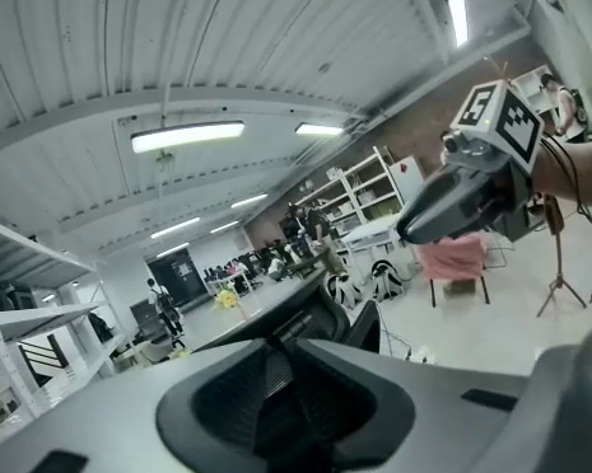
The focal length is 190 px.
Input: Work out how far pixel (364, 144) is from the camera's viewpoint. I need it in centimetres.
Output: 435.9
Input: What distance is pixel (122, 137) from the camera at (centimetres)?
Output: 145.3
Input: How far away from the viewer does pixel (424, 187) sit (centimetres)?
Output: 22.3
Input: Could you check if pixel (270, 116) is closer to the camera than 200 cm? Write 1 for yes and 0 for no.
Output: 0
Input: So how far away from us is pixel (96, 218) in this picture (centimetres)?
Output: 203.4
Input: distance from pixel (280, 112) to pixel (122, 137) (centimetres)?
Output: 215.3
